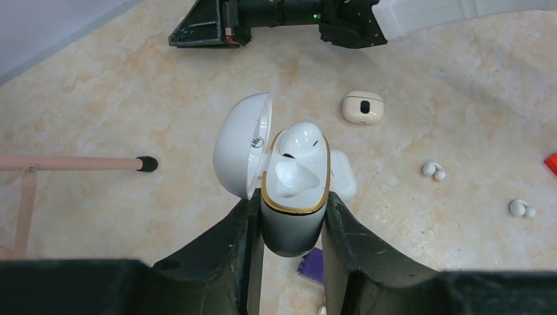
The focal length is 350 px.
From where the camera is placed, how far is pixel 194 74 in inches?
19.63

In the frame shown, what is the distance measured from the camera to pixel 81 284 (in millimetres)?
34

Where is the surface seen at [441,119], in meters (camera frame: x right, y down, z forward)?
(0.222, -0.051, 0.469)

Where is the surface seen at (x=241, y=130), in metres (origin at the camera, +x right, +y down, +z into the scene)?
(-0.012, -0.009, 0.117)

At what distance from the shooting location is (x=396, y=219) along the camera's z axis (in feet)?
1.367

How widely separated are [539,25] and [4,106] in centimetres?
79.4

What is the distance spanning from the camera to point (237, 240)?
9.1 centimetres

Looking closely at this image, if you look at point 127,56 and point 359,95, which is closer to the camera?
point 359,95

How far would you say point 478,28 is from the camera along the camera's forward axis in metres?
0.530

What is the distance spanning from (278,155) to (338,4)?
0.348m

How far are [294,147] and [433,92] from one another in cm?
43.1

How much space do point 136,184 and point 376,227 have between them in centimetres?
29.6

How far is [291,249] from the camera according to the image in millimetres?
122

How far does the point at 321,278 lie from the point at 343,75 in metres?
0.281

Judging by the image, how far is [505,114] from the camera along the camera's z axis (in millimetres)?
471

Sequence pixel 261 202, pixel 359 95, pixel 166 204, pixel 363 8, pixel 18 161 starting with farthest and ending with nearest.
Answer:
pixel 359 95 → pixel 166 204 → pixel 363 8 → pixel 18 161 → pixel 261 202

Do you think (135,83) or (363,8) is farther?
(135,83)

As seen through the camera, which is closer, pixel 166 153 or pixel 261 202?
pixel 261 202

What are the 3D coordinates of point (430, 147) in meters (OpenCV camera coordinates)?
(0.200, -0.013, 0.453)

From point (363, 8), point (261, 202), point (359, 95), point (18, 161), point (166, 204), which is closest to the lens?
point (261, 202)

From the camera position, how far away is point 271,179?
11.5cm

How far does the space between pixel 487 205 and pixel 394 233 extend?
0.412ft

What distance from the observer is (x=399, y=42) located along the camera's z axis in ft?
1.703
